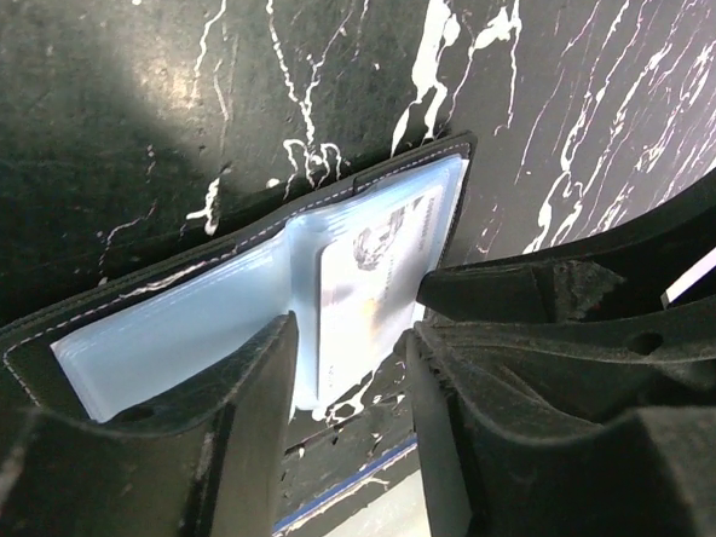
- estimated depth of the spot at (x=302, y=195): 14.2 cm
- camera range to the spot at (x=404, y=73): 14.3 cm
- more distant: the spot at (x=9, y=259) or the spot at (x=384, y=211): the spot at (x=384, y=211)
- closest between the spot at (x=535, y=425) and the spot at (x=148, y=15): the spot at (x=535, y=425)
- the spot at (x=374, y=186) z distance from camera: 15.3 cm
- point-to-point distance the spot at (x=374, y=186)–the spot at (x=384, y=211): 0.9 cm
